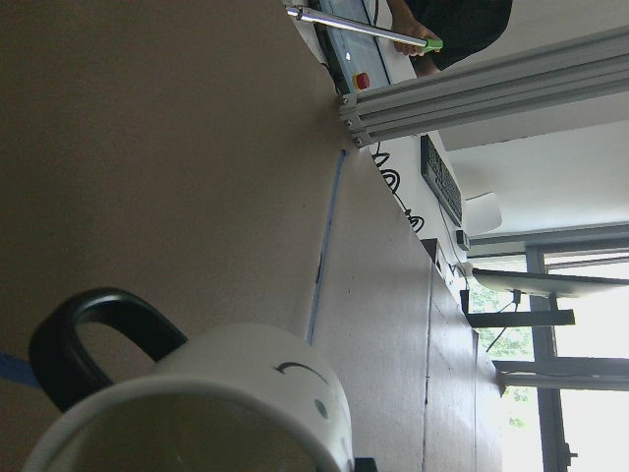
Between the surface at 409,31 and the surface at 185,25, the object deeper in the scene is the surface at 409,31.
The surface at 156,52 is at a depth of 30.3 cm.
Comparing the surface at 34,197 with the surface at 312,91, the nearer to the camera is the surface at 34,197.
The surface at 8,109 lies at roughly 21.7 cm from the camera.
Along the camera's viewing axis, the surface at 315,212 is 47.8 cm out.
